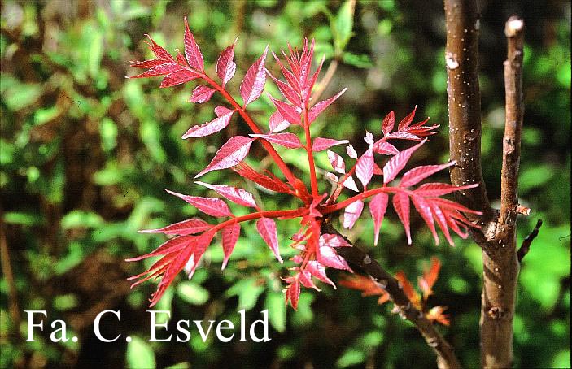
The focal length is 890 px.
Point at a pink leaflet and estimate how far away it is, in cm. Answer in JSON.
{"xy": [181, 227], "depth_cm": 57.2}
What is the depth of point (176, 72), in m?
0.606
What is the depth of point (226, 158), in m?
0.600
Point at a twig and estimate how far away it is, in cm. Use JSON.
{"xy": [528, 241], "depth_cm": 67.6}
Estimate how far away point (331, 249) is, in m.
0.582
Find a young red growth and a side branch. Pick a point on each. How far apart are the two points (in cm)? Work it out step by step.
Young red growth: pixel (294, 187), depth ≈ 61.3 cm
Side branch: pixel (512, 120), depth ≈ 57.9 cm
Gap in the image plane ≈ 14.8 cm
Depth gap = 61.3 - 57.9 = 3.4 cm
Total distance = sqrt(gap in the image plane^2 + depth gap^2) = sqrt(14.8^2 + 3.4^2) = 15.2 cm
